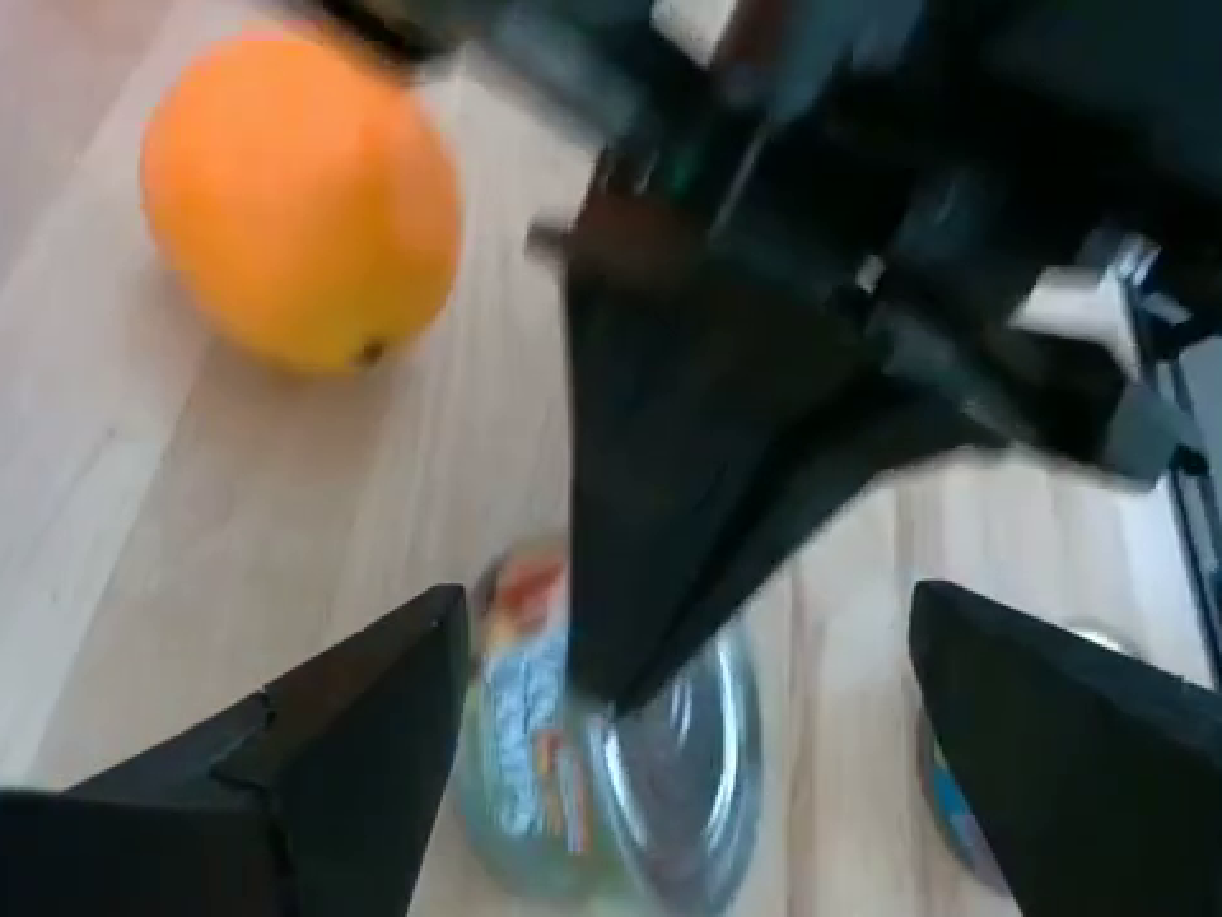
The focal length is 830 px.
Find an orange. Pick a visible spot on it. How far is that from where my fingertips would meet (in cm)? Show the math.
Where the fingertips would meet: at (691, 611), depth ≈ 11.0 cm
Orange: at (294, 164), depth ≈ 16.9 cm
Forward = object depth − fingertip depth = 16.9 − 11.0 = 5.9 cm
Right of the fingertips ≈ -7.6 cm
Down from the fingertips ≈ -8.1 cm
Straight-line distance = √(forward² + right² + down²) = √(5.9² + (-7.6)² + (-8.1)²) = 12.6 cm
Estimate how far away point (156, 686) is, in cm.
17.4
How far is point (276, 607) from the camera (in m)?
0.19
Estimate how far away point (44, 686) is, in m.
0.17
